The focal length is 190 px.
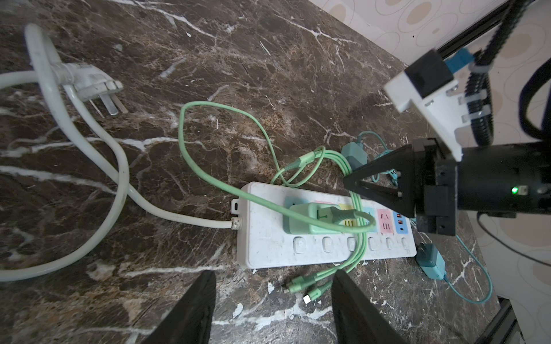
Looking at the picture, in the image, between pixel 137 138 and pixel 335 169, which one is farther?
pixel 335 169

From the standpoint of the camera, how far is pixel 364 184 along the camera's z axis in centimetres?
24.1

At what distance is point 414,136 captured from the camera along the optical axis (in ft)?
1.710

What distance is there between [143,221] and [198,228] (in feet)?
0.154

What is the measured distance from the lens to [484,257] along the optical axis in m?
0.575

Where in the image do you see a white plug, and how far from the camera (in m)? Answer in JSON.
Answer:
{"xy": [95, 83], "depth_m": 0.153}

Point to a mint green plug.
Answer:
(310, 218)

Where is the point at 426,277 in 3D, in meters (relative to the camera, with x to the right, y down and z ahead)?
(0.291, 0.187, 0.364)

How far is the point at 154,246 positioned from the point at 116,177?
62 mm

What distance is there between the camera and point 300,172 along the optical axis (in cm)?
27.7

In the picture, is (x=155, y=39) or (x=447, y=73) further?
(x=155, y=39)

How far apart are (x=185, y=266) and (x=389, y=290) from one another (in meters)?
0.305

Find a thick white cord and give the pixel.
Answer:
(122,165)

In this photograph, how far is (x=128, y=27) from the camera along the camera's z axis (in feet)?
0.690

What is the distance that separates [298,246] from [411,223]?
0.312 meters

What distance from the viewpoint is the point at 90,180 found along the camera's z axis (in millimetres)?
159

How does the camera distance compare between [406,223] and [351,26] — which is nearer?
[406,223]

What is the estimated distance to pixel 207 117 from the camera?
0.228 meters

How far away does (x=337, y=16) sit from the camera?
20.54 inches

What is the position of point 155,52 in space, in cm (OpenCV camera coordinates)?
(-13.4, -12.7, 21.8)
